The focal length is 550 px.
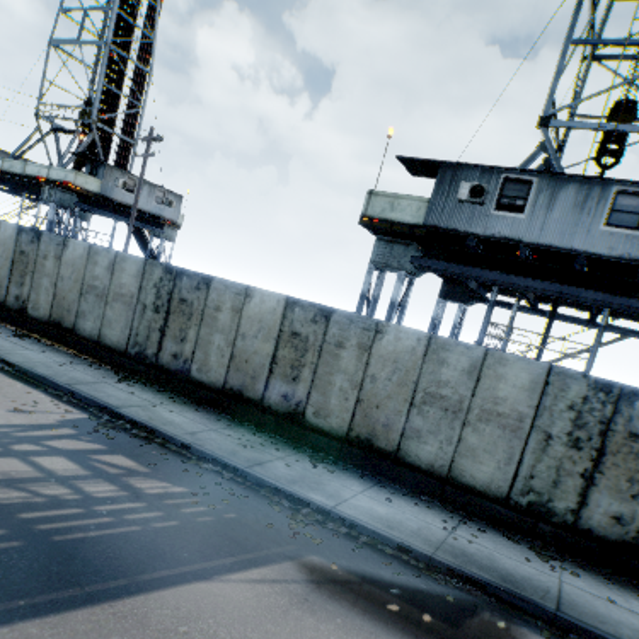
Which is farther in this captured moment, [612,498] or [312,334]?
[312,334]

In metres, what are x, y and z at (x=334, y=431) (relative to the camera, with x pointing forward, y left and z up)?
(12.77, -0.33, -2.70)

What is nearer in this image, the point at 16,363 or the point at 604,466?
the point at 604,466

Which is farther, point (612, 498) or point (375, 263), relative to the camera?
point (375, 263)

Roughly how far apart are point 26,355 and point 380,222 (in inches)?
426

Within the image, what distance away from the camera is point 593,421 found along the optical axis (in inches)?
417

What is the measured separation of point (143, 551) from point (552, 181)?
13.1 meters

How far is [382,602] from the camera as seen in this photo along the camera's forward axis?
7.14 metres

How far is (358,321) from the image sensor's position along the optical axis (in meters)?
12.8

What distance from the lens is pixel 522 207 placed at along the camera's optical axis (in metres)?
15.1

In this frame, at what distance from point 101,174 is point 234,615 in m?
30.6

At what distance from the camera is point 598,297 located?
1523 centimetres

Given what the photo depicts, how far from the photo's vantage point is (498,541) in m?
10.2

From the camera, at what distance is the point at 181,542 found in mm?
7177

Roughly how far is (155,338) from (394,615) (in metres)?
10.7

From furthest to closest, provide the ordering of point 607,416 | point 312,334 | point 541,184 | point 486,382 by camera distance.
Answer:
point 541,184
point 312,334
point 486,382
point 607,416

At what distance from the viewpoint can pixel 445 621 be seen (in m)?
7.12

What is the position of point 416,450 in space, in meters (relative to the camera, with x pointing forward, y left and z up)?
(11.92, -2.09, -2.91)

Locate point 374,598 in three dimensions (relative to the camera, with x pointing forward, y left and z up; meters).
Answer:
(7.16, -0.73, -3.81)

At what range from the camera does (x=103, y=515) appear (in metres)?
7.30

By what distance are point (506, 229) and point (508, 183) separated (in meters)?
1.24

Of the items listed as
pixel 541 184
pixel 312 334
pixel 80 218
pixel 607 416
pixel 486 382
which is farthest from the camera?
pixel 80 218

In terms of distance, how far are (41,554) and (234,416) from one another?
798 cm
